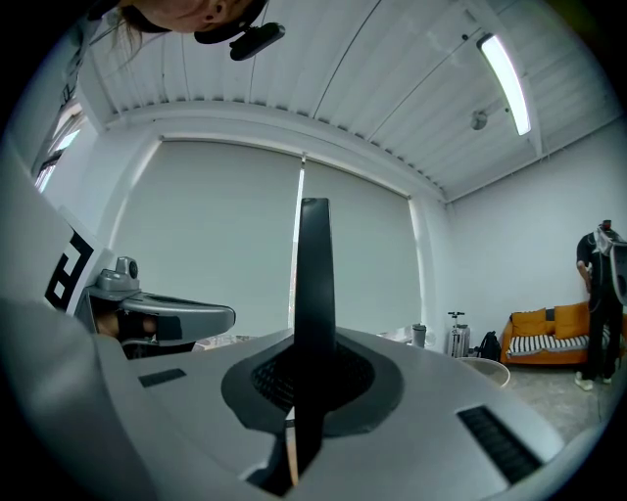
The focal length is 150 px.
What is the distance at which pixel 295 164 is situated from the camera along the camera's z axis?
1512mm

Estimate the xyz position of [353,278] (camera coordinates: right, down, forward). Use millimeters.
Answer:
(362, 275, 1445)

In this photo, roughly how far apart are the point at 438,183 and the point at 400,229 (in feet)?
4.774

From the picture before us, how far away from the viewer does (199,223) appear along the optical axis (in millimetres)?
1052

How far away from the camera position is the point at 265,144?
1381 mm

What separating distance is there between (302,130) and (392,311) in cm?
228.5

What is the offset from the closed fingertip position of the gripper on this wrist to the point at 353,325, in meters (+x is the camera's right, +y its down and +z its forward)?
(0.358, 0.672, 1.225)

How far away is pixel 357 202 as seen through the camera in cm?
170.2

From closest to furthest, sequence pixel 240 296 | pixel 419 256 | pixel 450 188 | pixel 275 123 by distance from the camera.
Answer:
pixel 240 296 < pixel 275 123 < pixel 419 256 < pixel 450 188

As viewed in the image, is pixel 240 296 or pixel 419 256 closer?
pixel 240 296

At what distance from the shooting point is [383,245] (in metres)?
1.703

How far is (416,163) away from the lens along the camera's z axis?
1844 millimetres

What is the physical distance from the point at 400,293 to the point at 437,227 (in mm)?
1342

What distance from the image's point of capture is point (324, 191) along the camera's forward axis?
1563 millimetres

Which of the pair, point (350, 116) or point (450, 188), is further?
point (450, 188)

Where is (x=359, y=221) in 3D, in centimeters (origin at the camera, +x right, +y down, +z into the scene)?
(48.0, -33.6, 163.9)

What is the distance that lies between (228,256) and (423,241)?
7.970 ft

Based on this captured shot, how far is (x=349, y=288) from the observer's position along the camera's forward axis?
4.611 feet

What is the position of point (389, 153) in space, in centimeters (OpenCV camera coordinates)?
(102.8, -139.3, 175.7)

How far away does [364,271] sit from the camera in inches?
59.68

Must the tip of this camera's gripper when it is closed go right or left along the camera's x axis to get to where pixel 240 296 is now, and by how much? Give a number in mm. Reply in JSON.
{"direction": "left", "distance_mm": 593}

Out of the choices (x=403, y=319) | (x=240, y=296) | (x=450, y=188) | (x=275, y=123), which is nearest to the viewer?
(x=240, y=296)

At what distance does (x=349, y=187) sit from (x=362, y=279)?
3.630ft

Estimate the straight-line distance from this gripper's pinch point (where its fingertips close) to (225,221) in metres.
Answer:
1.324

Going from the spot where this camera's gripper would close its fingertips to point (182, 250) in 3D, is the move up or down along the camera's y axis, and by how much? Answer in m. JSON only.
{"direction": "up", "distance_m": 0.053}

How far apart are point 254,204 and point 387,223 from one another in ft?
5.241
